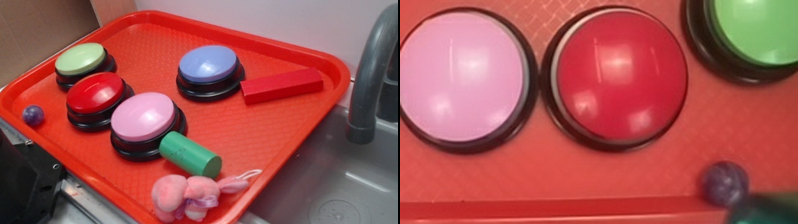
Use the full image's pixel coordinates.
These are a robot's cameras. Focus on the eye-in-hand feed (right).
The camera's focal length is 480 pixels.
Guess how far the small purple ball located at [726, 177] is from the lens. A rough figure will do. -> 0.28 meters
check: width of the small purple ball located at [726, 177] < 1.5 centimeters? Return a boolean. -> False
